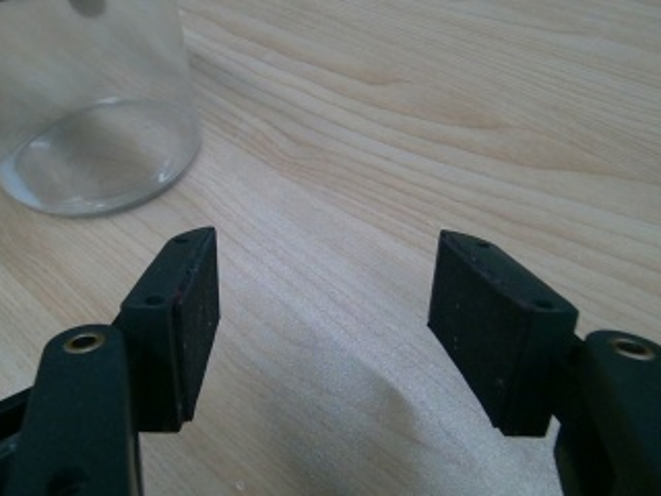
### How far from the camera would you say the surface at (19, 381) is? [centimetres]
12 cm

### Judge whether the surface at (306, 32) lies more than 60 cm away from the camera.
no

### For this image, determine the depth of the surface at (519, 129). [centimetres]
19 cm

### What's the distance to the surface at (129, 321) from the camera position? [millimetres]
66 mm

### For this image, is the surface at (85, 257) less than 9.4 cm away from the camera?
no

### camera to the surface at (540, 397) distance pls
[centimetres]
8 cm

